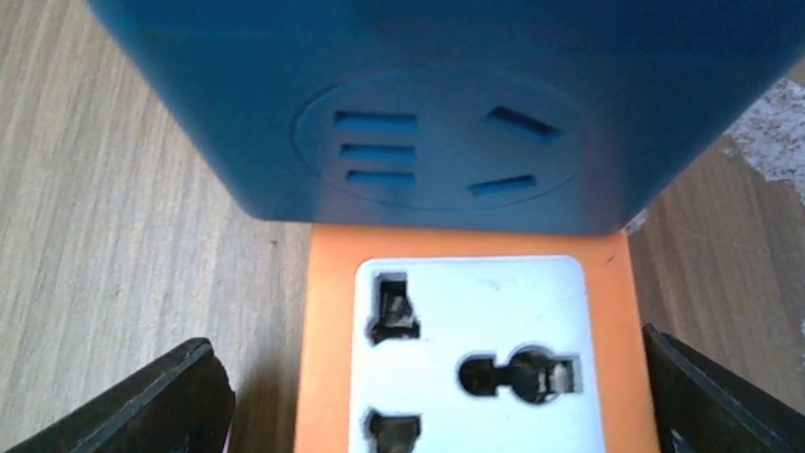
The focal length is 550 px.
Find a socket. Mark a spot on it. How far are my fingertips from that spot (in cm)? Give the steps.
Where the fingertips would meet: at (429, 368), depth ≈ 9.6 cm
Socket: at (475, 407), depth ≈ 7.4 cm
Ahead = object depth - fingertip depth = 7.4 - 9.6 = -2.2 cm
Right of the fingertips ≈ 0.6 cm
Down from the fingertips ≈ -0.2 cm
Distance = sqrt(ahead^2 + right^2 + down^2) = sqrt((-2.2)^2 + 0.6^2 + (-0.2)^2) = 2.3 cm
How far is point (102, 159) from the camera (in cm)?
12.4
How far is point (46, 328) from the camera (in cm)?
10.9
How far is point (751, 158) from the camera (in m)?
0.121
